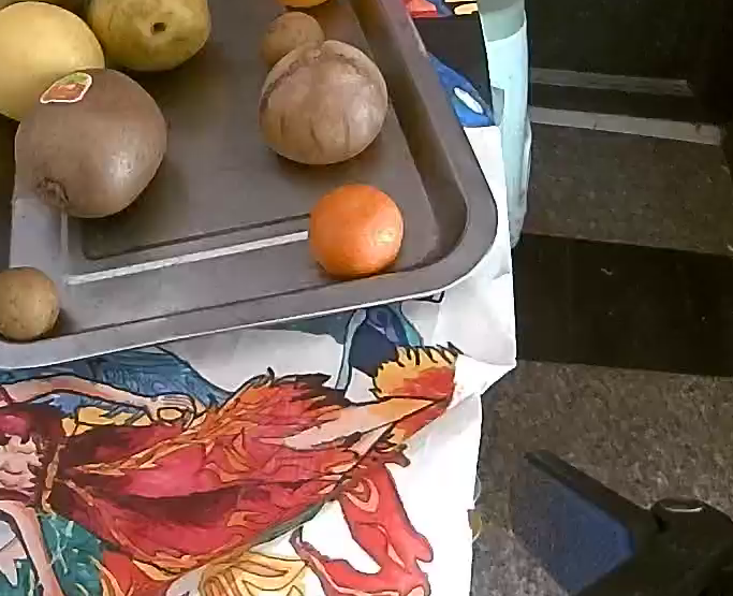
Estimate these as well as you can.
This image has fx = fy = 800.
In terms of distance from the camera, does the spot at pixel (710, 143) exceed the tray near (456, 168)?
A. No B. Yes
B
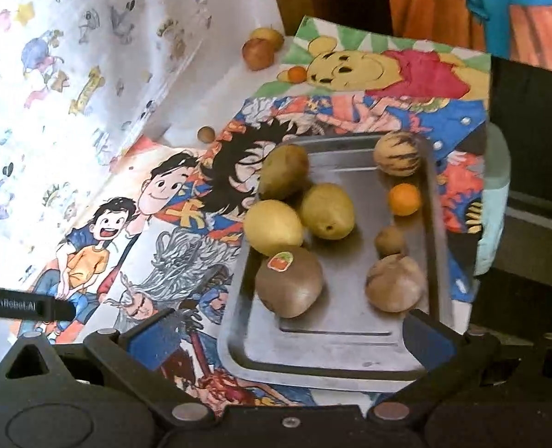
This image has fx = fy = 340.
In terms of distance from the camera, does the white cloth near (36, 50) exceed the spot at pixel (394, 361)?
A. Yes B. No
A
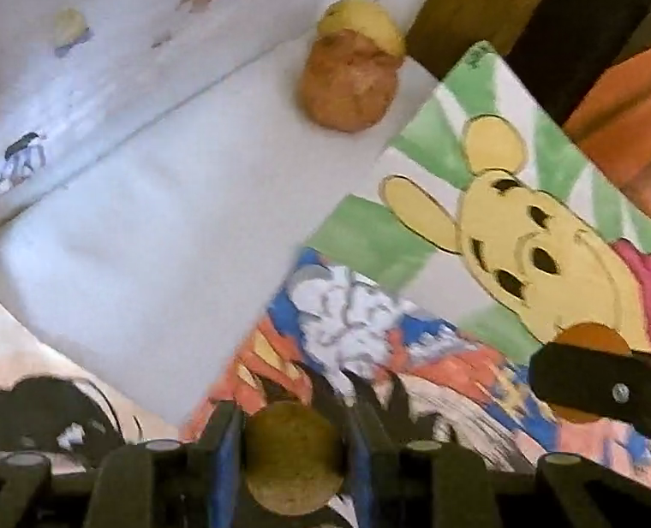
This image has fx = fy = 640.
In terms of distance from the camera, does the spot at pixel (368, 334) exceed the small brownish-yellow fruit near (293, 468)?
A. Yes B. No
A
